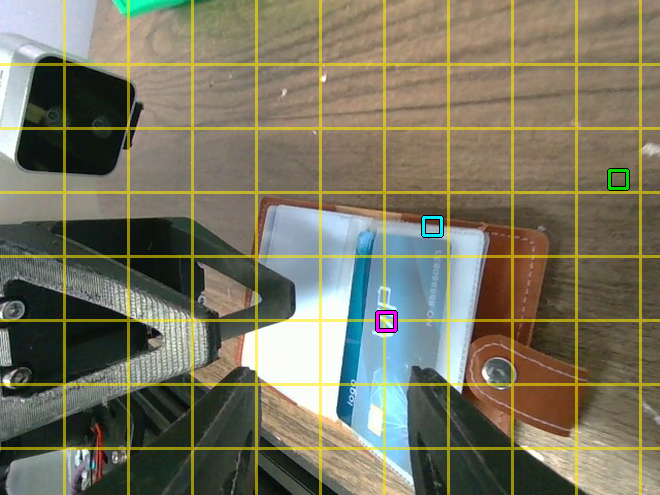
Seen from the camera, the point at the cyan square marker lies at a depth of 5.9 inches.
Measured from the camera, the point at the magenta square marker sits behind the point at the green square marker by 1.4 inches.
